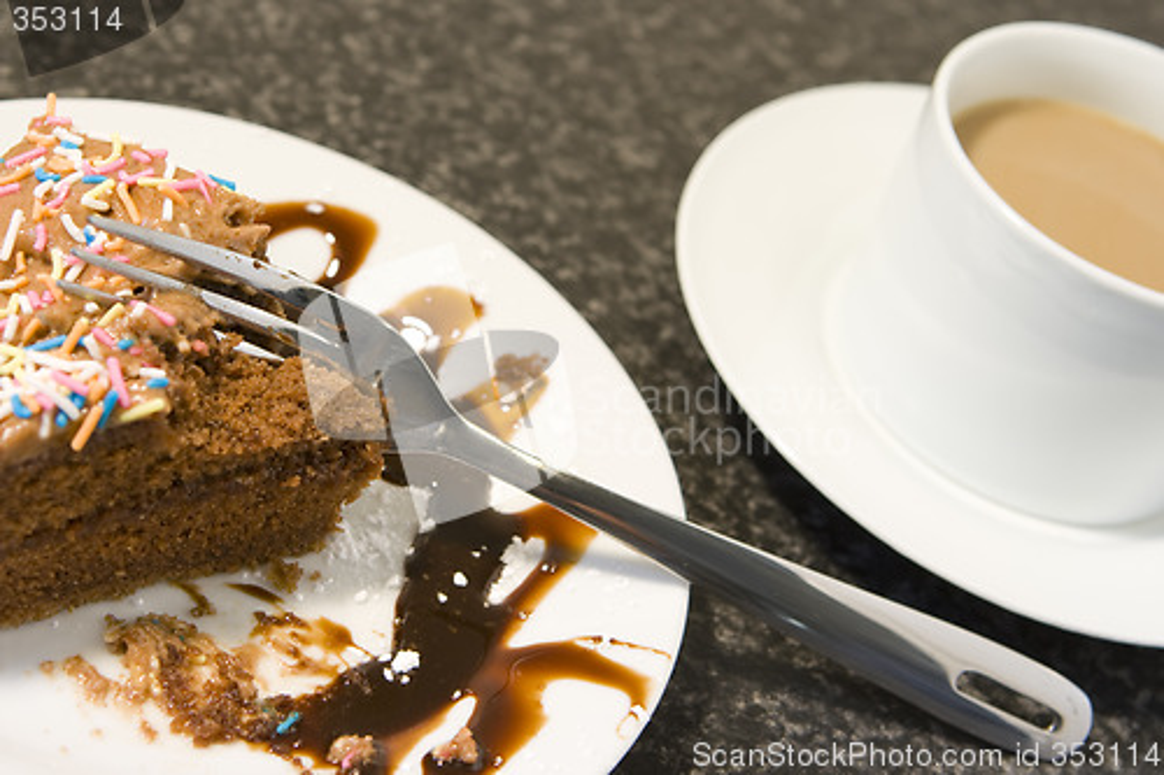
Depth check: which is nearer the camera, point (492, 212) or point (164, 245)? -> Point (164, 245).
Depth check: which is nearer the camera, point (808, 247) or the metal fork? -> The metal fork.
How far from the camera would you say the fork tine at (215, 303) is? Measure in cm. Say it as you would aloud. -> Twenty-six centimetres.
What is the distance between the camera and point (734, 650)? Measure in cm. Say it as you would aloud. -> Twenty-nine centimetres.
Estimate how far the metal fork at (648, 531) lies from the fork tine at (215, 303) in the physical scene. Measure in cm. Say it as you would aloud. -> Seven centimetres.
